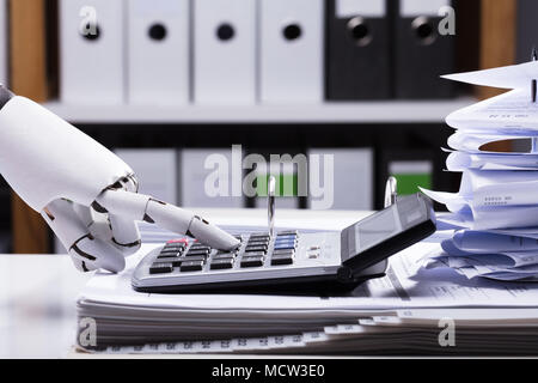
Looking through the camera, the binder seen at column 343, row 178 is about 1.5 m away.
For the metal clip seen at column 270, row 204 versus the calculator seen at column 289, row 256, the deeper object is the metal clip.
The Euclidean distance from the shelf seen at column 270, row 115 to point column 179, row 216 measures 0.7 m.
The shelf seen at column 270, row 115 is at a depth of 1.5 m.
The straight-line distance between the binder seen at column 343, row 178 and the metal clip seen at column 270, row 204 is 0.5 m.
The image puts point column 123, row 8 at a depth of 1.5 m.
From where the picture was taken, point column 239, row 310 is about 0.8 m away.
